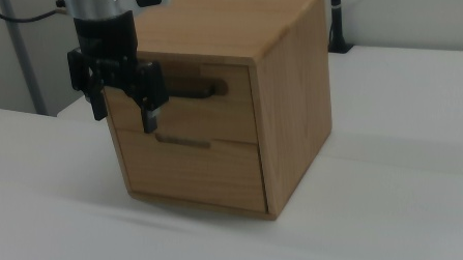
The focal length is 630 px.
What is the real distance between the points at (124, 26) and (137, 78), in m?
0.081
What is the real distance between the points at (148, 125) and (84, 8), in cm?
17.9
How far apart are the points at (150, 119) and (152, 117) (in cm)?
0.4
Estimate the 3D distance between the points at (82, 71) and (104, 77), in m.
0.049
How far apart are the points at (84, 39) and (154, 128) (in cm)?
15.1
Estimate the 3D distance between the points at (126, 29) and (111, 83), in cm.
8.6
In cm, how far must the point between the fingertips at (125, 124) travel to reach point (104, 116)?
4.4
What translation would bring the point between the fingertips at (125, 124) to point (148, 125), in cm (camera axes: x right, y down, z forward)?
3.8, 0.4, -3.5
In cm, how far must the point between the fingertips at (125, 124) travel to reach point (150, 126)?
5.4
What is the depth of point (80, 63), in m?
0.868
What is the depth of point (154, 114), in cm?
85.7
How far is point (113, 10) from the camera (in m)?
0.767
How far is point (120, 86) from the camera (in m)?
0.836
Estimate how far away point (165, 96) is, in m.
0.839
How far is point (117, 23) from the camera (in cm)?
78.4
